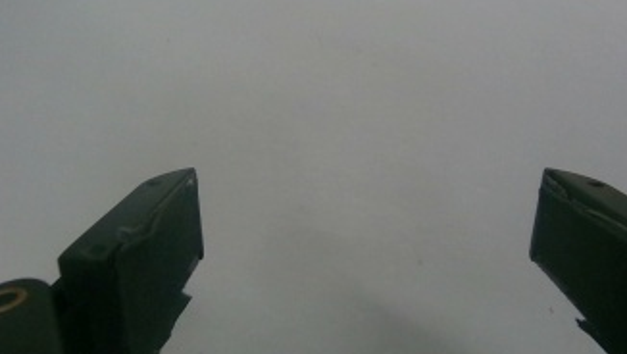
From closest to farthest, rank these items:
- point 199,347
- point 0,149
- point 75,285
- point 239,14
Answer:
point 75,285
point 199,347
point 0,149
point 239,14

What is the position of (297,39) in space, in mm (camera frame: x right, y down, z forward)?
(-7, -65, 195)

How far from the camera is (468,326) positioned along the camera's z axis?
137 millimetres

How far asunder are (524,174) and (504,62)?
68mm

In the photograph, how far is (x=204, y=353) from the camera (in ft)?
0.402

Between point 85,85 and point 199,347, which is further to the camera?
point 85,85

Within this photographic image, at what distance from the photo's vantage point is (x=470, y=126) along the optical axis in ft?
0.599

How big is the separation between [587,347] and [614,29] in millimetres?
197

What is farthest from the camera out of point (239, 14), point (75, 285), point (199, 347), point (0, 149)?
point (239, 14)

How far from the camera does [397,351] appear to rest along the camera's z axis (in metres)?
0.130

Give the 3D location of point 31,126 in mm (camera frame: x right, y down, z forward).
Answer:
(-100, -18, 152)

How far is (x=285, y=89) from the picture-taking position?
0.178 meters

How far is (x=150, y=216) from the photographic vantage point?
7.7 centimetres

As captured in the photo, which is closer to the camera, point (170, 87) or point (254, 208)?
point (254, 208)

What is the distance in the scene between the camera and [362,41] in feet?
0.660

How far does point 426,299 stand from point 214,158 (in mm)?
90

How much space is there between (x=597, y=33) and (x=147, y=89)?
24.6 centimetres

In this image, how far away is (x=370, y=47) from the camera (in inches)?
7.86

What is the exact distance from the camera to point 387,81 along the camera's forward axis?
0.190 metres

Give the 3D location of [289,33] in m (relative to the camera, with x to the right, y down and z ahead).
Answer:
(-0.011, -0.068, 0.197)

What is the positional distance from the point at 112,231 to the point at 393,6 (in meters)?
0.194

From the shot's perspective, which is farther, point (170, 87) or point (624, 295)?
point (170, 87)

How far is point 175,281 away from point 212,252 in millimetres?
53
